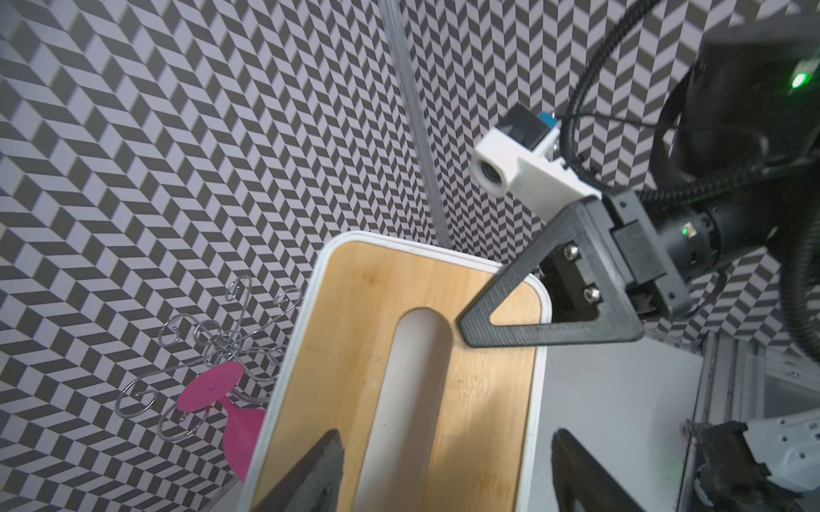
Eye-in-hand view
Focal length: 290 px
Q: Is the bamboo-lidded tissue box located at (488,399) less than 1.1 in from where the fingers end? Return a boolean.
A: false
